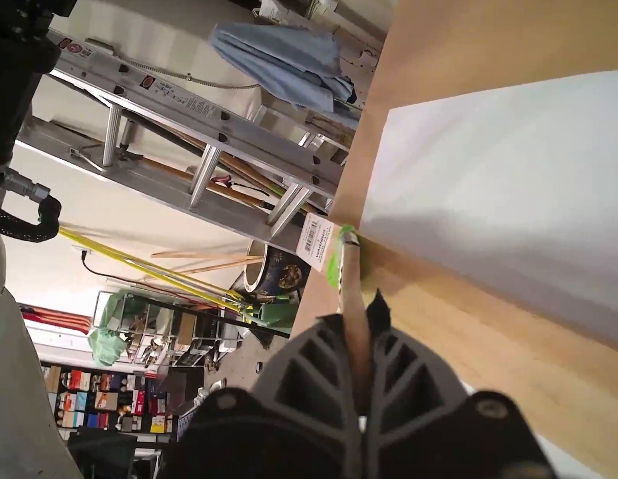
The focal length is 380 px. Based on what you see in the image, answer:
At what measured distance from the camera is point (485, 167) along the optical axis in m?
0.184

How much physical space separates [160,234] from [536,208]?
2.337m

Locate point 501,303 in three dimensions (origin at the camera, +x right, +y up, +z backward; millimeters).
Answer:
(76, -26, -141)

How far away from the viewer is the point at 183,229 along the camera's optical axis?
2.260 m

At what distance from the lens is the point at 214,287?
252.4 centimetres

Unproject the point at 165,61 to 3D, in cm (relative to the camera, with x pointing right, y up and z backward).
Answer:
(-51.1, 62.0, -129.3)

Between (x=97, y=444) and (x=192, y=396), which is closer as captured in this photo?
(x=97, y=444)

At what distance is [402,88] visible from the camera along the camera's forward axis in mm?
268

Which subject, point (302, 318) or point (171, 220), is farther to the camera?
point (171, 220)

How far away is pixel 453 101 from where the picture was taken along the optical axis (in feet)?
0.704

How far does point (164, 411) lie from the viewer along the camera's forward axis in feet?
15.041

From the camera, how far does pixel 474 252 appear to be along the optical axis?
0.590 feet

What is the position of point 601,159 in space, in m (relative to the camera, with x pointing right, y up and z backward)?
(0.116, 0.032, -0.130)

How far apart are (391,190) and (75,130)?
1.631 metres

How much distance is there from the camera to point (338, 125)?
139.5 centimetres

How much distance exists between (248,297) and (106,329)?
43.53 inches

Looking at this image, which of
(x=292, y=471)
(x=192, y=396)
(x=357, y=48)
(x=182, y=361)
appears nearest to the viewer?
(x=292, y=471)

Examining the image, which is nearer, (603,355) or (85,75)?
(603,355)

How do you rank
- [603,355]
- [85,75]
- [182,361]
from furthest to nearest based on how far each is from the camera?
[182,361] > [85,75] > [603,355]

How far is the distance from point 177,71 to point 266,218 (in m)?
0.625

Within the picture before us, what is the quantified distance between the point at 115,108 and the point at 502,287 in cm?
116.1

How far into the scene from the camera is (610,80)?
5.11 inches

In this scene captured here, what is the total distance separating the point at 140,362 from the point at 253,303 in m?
2.100
